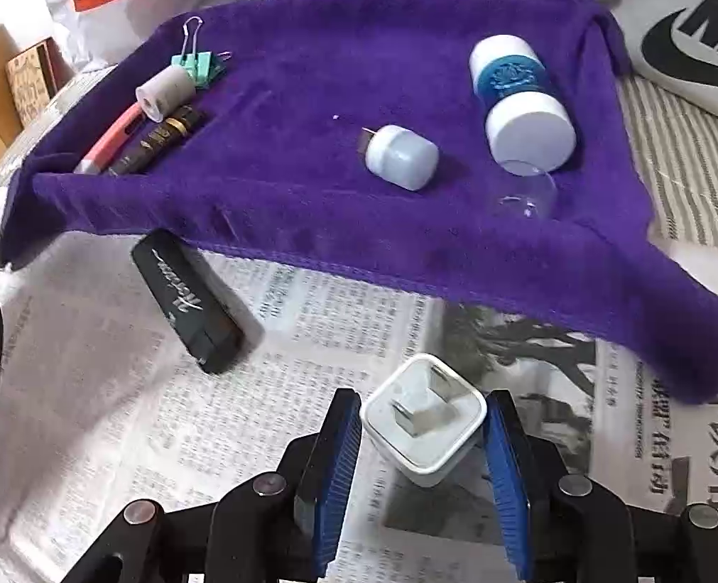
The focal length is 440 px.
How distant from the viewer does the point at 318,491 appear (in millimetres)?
79

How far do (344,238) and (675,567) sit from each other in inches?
5.20

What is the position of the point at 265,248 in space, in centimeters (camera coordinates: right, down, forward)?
(-3.7, -1.7, 17.0)

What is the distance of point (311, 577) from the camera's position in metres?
0.07

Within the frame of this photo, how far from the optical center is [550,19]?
0.708 ft

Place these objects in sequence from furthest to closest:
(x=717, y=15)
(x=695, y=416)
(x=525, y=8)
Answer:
(x=525, y=8) → (x=717, y=15) → (x=695, y=416)

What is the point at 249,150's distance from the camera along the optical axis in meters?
0.22

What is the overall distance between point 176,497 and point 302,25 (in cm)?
30.3

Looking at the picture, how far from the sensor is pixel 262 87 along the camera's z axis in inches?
9.97

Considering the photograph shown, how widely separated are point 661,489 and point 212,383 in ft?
0.52

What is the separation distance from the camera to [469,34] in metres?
0.24

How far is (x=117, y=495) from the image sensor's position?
0.436ft

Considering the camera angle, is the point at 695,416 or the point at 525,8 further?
the point at 525,8

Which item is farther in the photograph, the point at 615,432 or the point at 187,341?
the point at 187,341

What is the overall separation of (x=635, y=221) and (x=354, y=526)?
12.6cm

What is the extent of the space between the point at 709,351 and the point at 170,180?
0.20 metres

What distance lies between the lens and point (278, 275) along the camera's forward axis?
0.572 ft

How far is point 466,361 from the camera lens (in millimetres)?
141

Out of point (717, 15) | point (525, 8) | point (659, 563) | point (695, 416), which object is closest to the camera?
point (659, 563)

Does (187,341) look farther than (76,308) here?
No

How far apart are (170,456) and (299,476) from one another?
0.264 feet

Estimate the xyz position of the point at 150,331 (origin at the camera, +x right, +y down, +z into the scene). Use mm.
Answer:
(-90, 17, 172)

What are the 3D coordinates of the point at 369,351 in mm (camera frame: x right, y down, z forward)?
(4, 21, 150)
